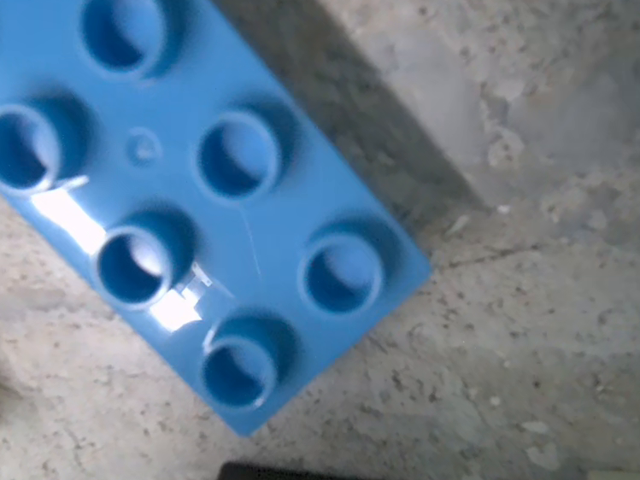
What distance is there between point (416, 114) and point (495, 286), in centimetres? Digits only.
2.7
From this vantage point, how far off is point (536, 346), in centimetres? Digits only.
8.9
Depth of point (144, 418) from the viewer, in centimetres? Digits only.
9.2
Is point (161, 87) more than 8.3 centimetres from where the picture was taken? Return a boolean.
false
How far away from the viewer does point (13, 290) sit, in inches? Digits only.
3.4
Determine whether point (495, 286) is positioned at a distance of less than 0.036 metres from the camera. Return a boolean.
false
